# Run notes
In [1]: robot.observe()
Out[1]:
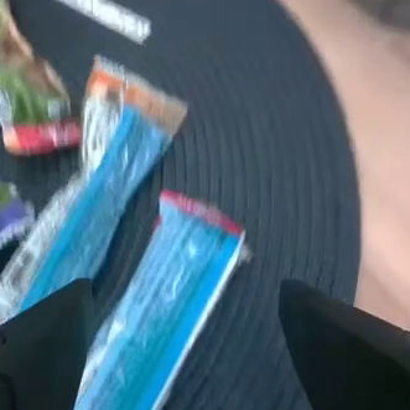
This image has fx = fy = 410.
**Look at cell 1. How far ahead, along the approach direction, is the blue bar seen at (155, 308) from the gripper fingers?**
0.024 meters

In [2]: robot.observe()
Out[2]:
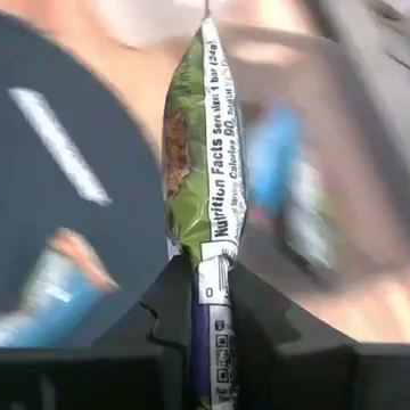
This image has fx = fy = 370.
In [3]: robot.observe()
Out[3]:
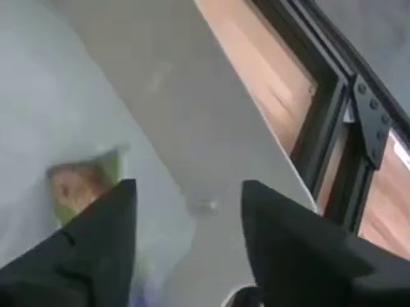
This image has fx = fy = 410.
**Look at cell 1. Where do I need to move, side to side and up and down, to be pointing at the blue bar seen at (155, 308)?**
Left by 0.008 meters and down by 0.020 meters

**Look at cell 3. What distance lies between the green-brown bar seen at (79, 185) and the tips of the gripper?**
0.110 meters

